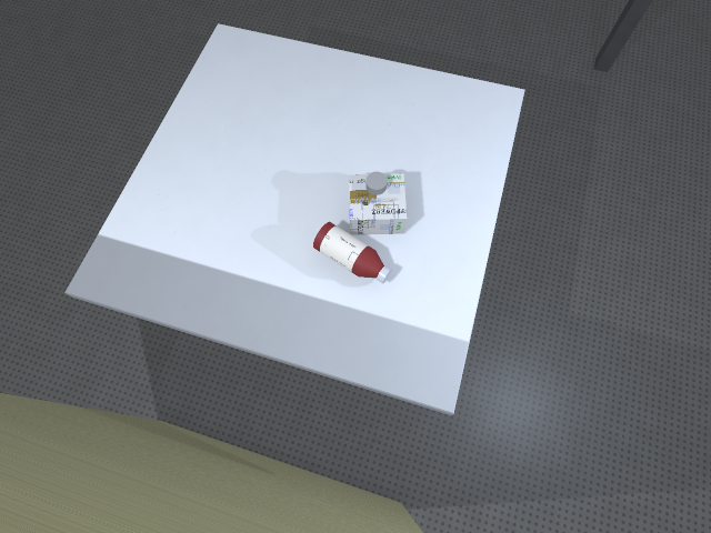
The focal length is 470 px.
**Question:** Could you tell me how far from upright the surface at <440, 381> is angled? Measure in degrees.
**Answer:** Around 90°

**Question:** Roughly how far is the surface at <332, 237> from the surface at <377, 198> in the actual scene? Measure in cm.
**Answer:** Around 10.9cm

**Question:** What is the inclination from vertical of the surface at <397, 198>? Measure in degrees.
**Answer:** Around 90°

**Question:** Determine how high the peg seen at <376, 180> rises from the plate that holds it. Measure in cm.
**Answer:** Around 1.9cm

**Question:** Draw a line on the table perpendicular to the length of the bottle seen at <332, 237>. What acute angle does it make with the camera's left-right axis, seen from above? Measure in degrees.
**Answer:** Around 52°

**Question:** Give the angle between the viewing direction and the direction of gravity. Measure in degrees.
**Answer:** Around 22°

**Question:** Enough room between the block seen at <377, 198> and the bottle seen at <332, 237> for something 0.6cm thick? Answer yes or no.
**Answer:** Yes

